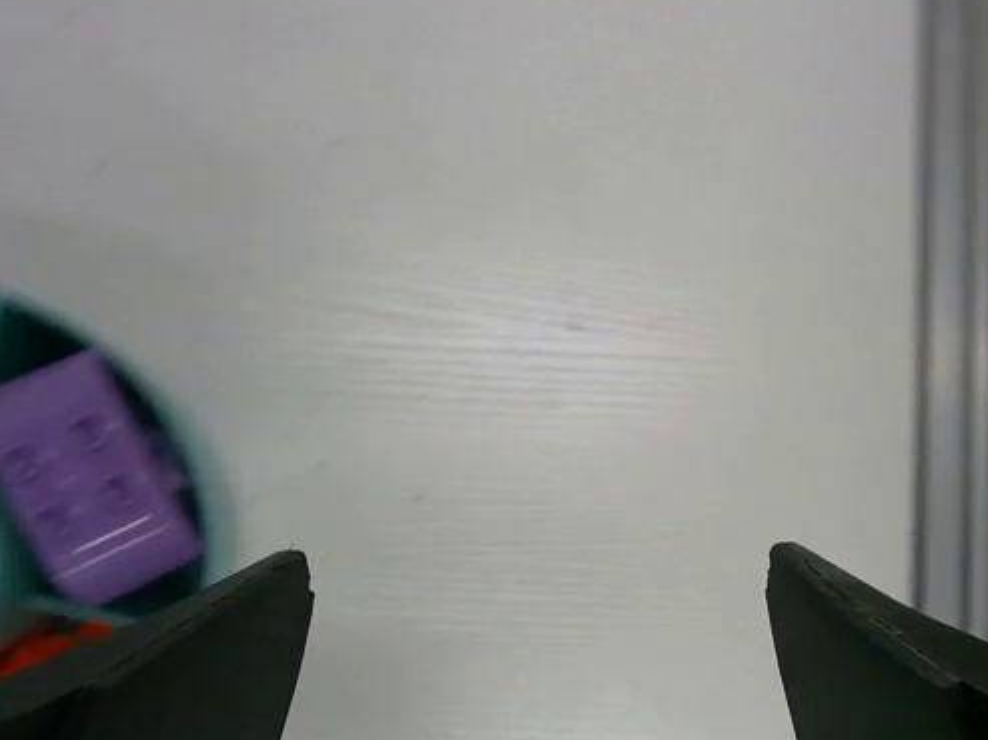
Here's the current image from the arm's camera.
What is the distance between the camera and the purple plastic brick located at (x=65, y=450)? 7.6 inches
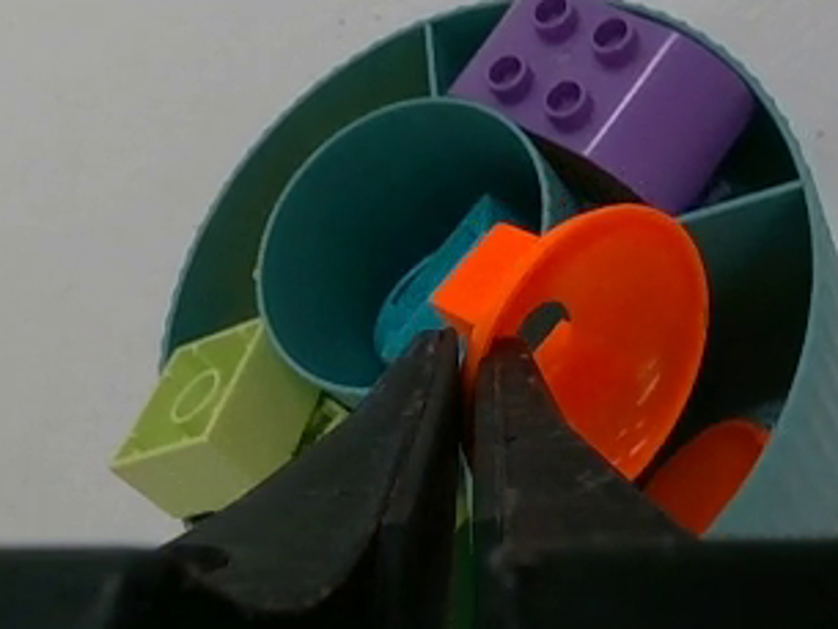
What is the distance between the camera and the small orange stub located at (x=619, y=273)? 6.1 inches
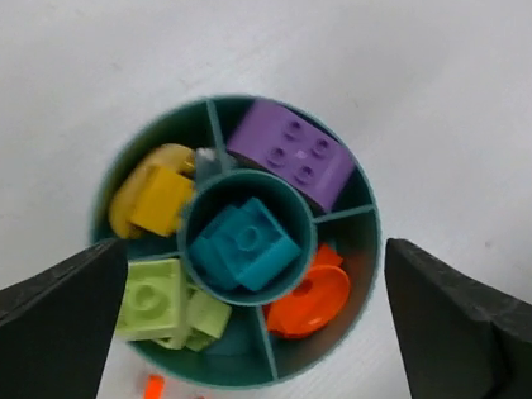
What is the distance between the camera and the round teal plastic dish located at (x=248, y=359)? 11.1 inches
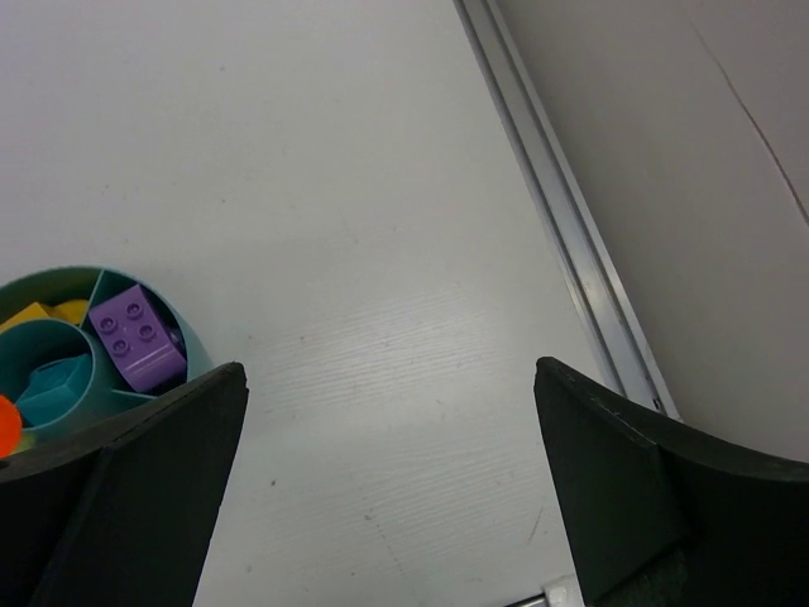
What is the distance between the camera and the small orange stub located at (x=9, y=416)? 8.3 inches
